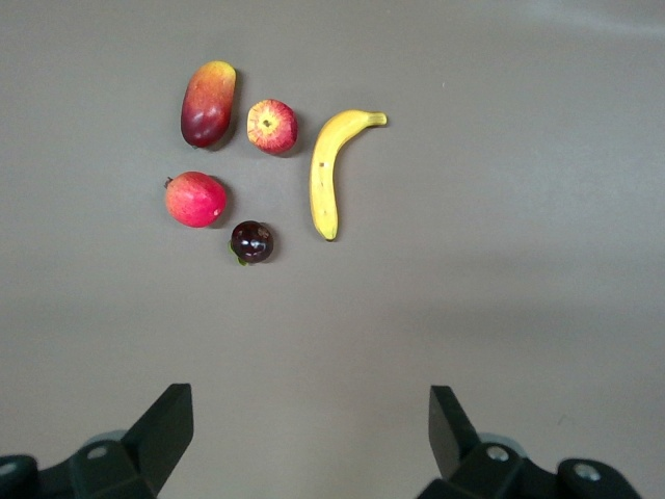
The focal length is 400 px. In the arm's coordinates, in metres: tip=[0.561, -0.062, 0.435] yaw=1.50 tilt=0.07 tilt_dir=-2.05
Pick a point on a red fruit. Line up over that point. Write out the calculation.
Red fruit: pixel (194, 198)
Where the gripper would land: (347, 277)
Offset right in the picture: about -0.200 m
Offset up in the picture: about 0.118 m
Picture right, in the arm's axes = (cos(yaw), sin(yaw)) = (cos(1.50), sin(1.50)) = (0.071, 0.997)
Picture up, in the arm's axes = (-sin(yaw), cos(yaw)) = (-0.997, 0.071)
Move = offset right * picture right + offset up * picture up = -0.200 * (0.071, 0.997) + 0.118 * (-0.997, 0.071) = (-0.132, -0.191) m
Goal = tip + move = (0.561, -0.062) + (-0.132, -0.191) = (0.429, -0.253) m
Length of the move = sqrt((-0.132)^2 + (-0.191)^2) = 0.232 m
Lined up already (within 0.02 m)? 0.232 >= 0.02, so no
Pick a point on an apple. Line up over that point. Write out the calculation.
Apple: pixel (271, 119)
Where the gripper would land: (347, 277)
Offset right in the picture: about -0.093 m
Offset up in the picture: about 0.217 m
Picture right, in the arm's axes = (cos(yaw), sin(yaw)) = (cos(1.50), sin(1.50)) = (0.071, 0.997)
Picture up, in the arm's axes = (-sin(yaw), cos(yaw)) = (-0.997, 0.071)
Move = offset right * picture right + offset up * picture up = -0.093 * (0.071, 0.997) + 0.217 * (-0.997, 0.071) = (-0.223, -0.077) m
Goal = tip + move = (0.561, -0.062) + (-0.223, -0.077) = (0.338, -0.139) m
Length of the move = sqrt((-0.223)^2 + (-0.077)^2) = 0.236 m
Lined up already (within 0.02 m)? 0.236 >= 0.02, so no
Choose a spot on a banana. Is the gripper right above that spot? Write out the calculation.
Banana: pixel (345, 125)
Where the gripper would land: (347, 277)
Offset right in the picture: about 0.003 m
Offset up in the picture: about 0.213 m
Picture right, in the arm's axes = (cos(yaw), sin(yaw)) = (cos(1.50), sin(1.50)) = (0.071, 0.997)
Picture up, in the arm's axes = (-sin(yaw), cos(yaw)) = (-0.997, 0.071)
Move = offset right * picture right + offset up * picture up = 0.003 * (0.071, 0.997) + 0.213 * (-0.997, 0.071) = (-0.212, 0.018) m
Goal = tip + move = (0.561, -0.062) + (-0.212, 0.018) = (0.349, -0.044) m
Length of the move = sqrt((-0.212)^2 + 0.018^2) = 0.213 m
Lined up (within 0.02 m)? 0.213 >= 0.02, so no
